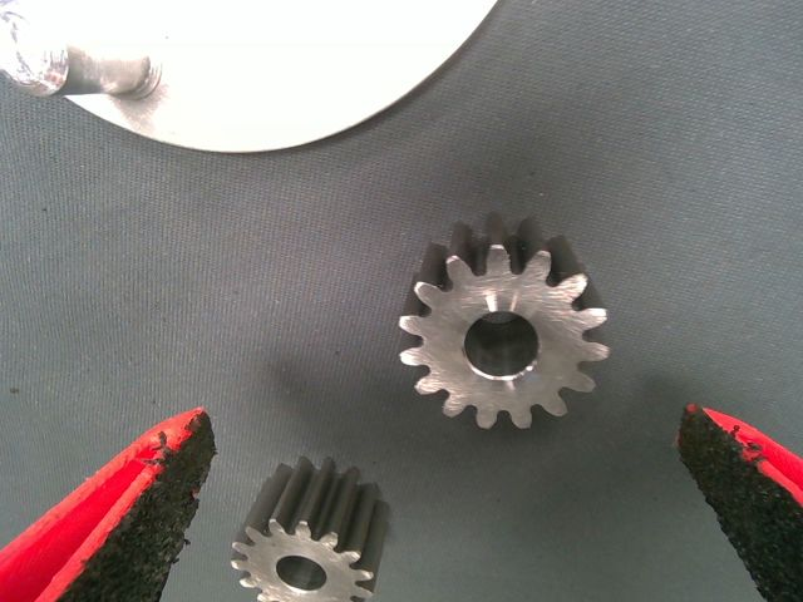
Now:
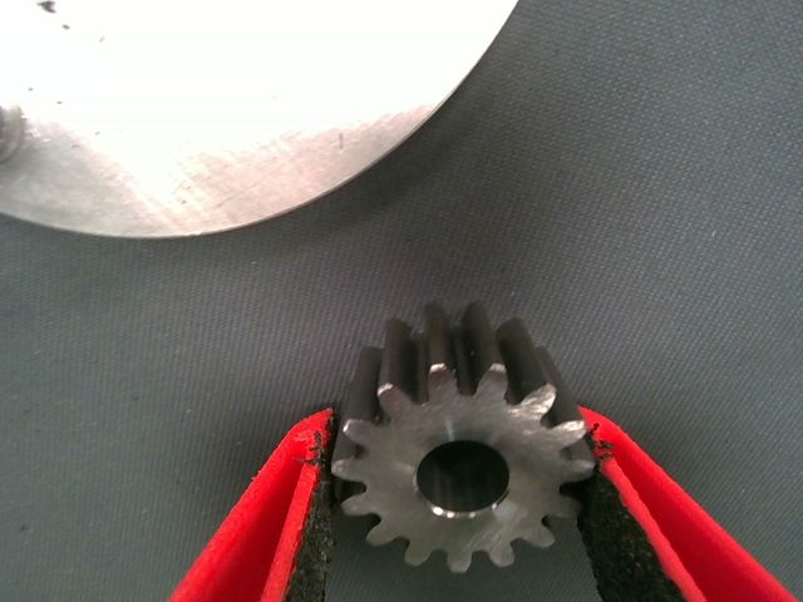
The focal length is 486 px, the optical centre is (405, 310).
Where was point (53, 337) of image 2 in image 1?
[176, 242]
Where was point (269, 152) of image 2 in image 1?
[340, 76]
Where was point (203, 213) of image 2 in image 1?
[290, 129]
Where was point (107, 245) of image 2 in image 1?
[216, 164]
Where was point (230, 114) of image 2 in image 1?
[310, 47]
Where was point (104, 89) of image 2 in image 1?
[218, 34]
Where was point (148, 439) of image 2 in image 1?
[246, 327]
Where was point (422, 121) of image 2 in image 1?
[460, 43]
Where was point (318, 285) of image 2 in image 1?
[379, 191]
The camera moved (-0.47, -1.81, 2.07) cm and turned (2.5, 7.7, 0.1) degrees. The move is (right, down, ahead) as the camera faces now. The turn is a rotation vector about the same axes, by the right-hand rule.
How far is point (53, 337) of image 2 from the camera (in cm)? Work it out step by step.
Match in image 1: (176, 242)
Lens distortion: small
Without the rotation = (176, 242) rotated by (-2.5, -7.7, -0.1) degrees = (92, 260)
Shift in y = 260 − 337 = -77 px
Pixels from centre = 260 − 310 = -50 px
Depth = (focal length × move down − pixels from centre × move ahead) ÷ shift = (486 × (-1.81) − (-50) × 2.07) ÷ (-77) = (-879.66 − (-103.5)) ÷ (-77) = -776.16 ÷ (-77) = 10.1 cm
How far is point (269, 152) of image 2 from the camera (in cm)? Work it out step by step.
Match in image 1: (340, 76)
Lens distortion: small
Without the rotation = (340, 76) rotated by (-2.5, -7.7, -0.1) degrees = (273, 96)
Shift in y = 96 − 152 = -56 px
Pixels from centre = 96 − 310 = -214 px
Depth = (focal length × move down − pixels from centre × move ahead) ÷ shift = (486 × (-1.81) − (-214) × 2.07) ÷ (-56) = (-879.66 − (-442.98)) ÷ (-56) = -436.68 ÷ (-56) = 7.8 cm
